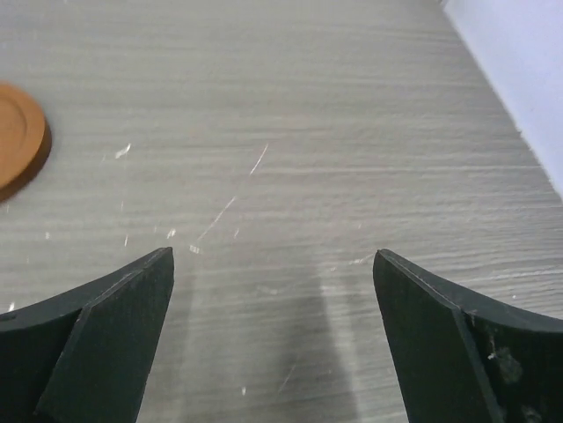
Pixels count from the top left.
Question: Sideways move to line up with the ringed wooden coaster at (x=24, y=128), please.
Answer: About 16.0 centimetres to the left.

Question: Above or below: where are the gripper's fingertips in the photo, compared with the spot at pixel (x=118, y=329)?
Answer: In the photo, the gripper's fingertips are above the spot at pixel (x=118, y=329).

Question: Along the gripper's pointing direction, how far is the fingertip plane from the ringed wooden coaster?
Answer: That'd be 10.2 centimetres.

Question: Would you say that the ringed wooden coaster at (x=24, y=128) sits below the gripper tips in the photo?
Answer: No.

